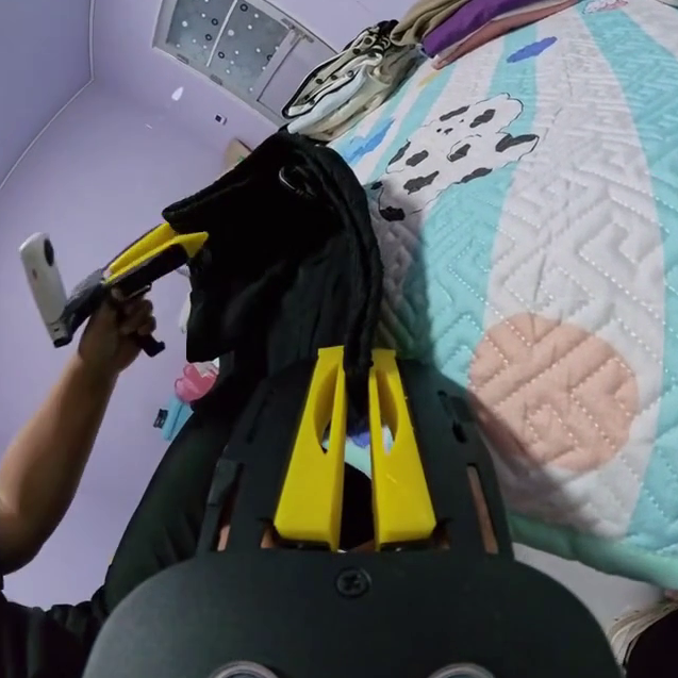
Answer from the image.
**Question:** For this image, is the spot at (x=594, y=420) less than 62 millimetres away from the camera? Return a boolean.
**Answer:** false

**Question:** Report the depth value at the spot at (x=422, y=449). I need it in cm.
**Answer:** 8 centimetres

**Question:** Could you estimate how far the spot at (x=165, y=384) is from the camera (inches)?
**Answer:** 99 inches

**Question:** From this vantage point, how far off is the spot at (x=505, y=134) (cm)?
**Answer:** 20 centimetres

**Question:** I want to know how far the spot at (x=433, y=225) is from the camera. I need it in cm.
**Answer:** 20 centimetres

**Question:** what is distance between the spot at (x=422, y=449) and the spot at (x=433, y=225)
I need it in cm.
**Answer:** 17 centimetres

